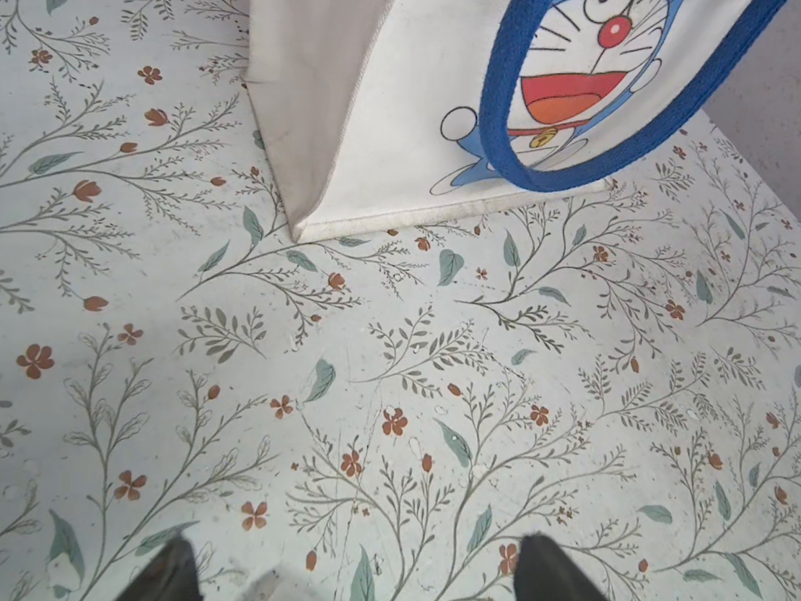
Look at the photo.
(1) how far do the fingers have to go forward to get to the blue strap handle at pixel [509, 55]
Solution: 17.7 cm.
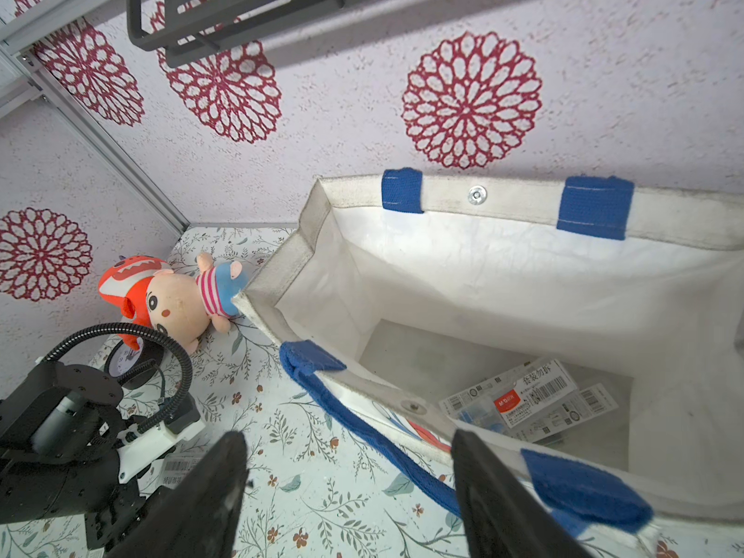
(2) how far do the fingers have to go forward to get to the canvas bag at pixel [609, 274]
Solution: 13.1 cm.
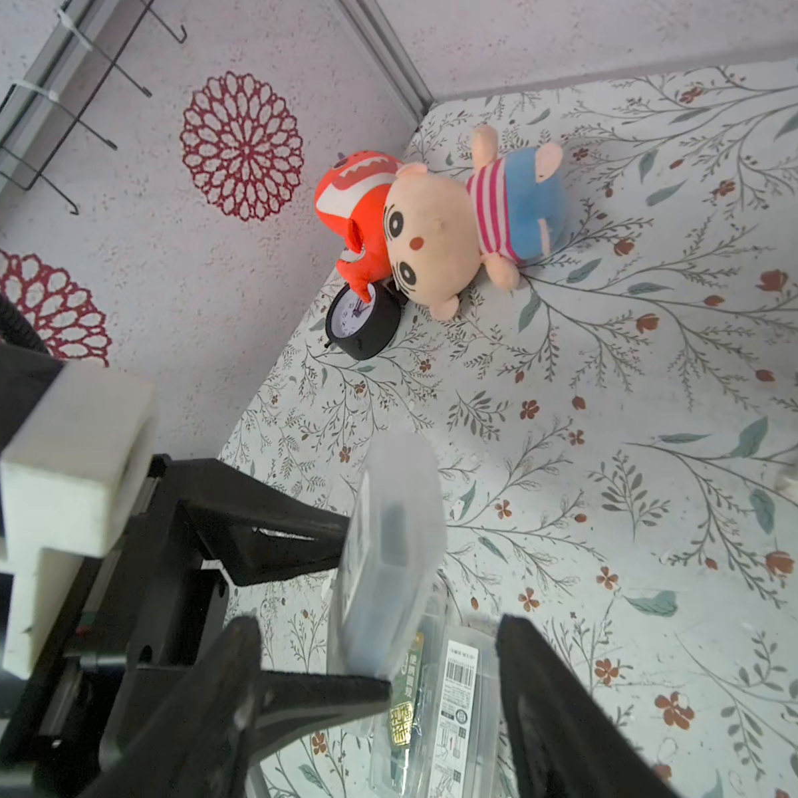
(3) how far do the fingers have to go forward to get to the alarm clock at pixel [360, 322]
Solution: 42.5 cm.
